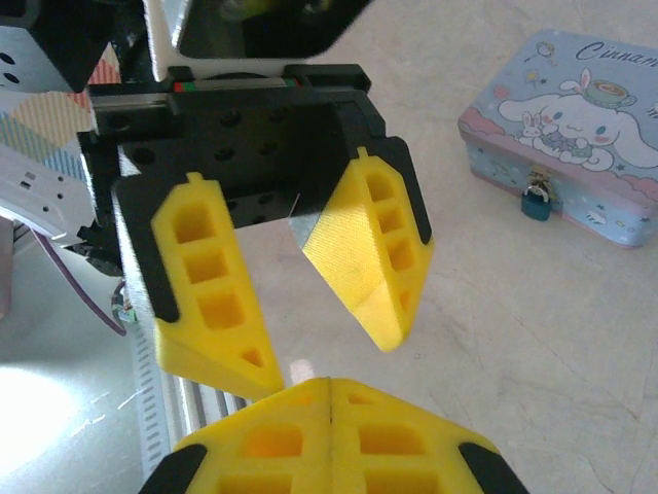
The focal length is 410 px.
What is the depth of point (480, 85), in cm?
46.9
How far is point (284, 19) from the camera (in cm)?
10.2
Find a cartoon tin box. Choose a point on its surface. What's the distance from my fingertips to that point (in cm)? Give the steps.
Where the fingertips would meet: pixel (330, 400), depth ≈ 9.3 cm
Cartoon tin box: pixel (560, 131), depth ≈ 32.3 cm
Forward = object depth − fingertip depth = 32.3 − 9.3 = 23.0 cm
Right of the fingertips ≈ 19.0 cm
Down from the fingertips ≈ -13.0 cm
Straight-line distance = √(forward² + right² + down²) = √(23.0² + 19.0² + (-13.0)²) = 32.5 cm
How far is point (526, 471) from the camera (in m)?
0.30
